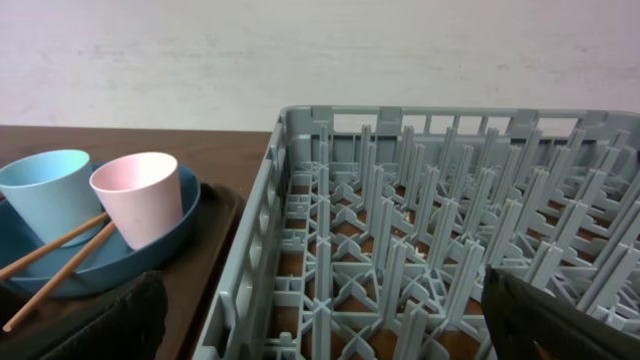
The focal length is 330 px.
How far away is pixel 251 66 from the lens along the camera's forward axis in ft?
1.817

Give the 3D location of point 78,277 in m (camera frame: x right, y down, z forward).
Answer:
(-0.191, 0.077, 0.254)

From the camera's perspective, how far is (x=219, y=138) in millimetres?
584

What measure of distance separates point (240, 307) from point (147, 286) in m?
0.123

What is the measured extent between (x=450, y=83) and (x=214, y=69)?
1.332ft

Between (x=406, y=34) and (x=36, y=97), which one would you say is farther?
(x=36, y=97)

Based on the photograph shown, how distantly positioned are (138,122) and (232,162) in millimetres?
251

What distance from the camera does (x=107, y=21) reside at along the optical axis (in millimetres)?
528

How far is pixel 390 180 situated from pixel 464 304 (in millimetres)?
220

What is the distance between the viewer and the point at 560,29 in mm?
503

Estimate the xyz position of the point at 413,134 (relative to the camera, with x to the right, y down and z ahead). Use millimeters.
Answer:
(130, -62, 451)

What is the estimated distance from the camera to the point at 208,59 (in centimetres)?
55.1

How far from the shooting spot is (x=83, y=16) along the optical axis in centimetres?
52.6

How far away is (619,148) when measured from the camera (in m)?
0.424

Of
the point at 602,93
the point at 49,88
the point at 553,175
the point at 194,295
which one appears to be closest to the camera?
the point at 194,295

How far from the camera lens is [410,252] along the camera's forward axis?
1.065ft

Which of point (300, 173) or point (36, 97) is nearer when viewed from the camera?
point (300, 173)

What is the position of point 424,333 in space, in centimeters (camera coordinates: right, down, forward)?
(8.3, 12.2, 25.8)

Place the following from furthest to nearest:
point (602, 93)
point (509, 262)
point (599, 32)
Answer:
point (602, 93), point (599, 32), point (509, 262)

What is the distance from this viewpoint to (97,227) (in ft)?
1.128

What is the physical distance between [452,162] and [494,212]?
0.290 ft

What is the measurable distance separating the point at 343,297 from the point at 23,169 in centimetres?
33.7
